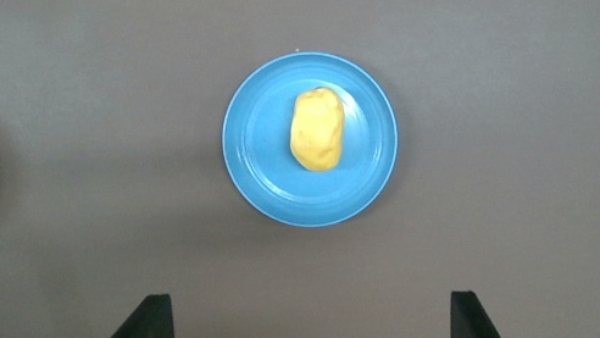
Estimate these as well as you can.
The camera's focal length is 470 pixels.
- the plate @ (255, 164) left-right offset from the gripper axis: left 88 millimetres
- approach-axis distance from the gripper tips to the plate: 386 millimetres
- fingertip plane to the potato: 342 millimetres
